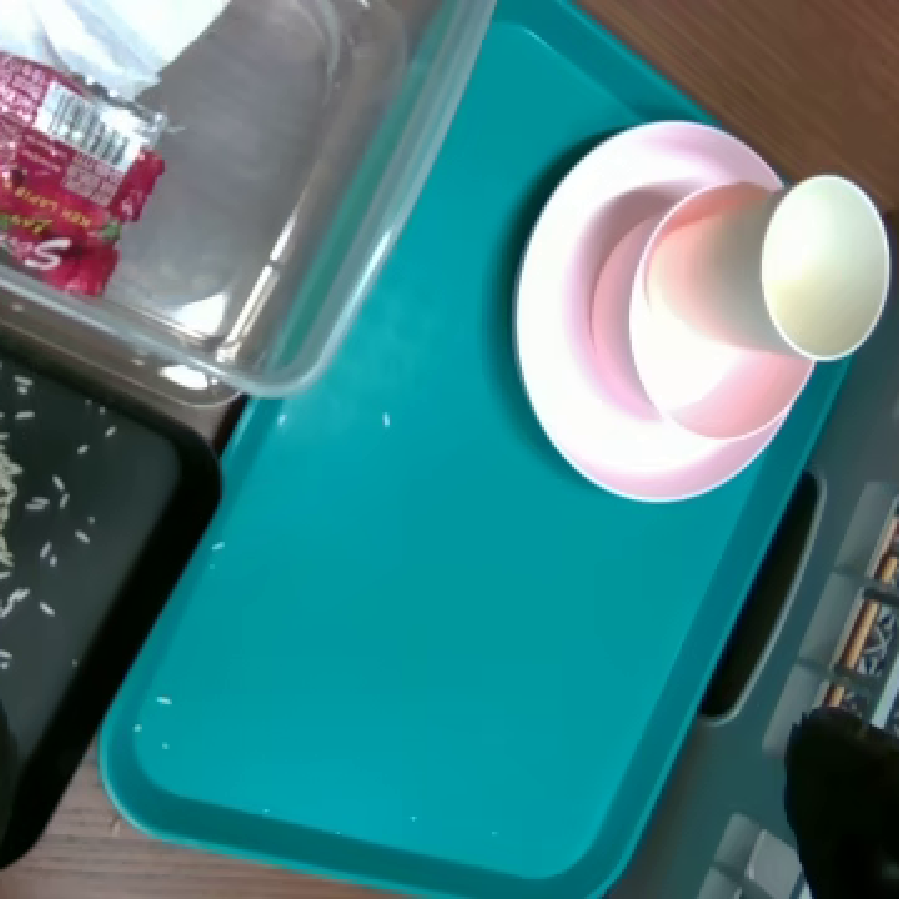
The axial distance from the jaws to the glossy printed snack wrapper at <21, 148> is 8.5 inches.
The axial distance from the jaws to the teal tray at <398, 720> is 9.1 inches.
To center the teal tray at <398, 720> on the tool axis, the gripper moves 0.2 inches to the left and 8.8 inches down.
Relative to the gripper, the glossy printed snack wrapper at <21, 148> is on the left.
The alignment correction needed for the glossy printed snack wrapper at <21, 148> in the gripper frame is 5.1 inches to the left and 1.8 inches up.
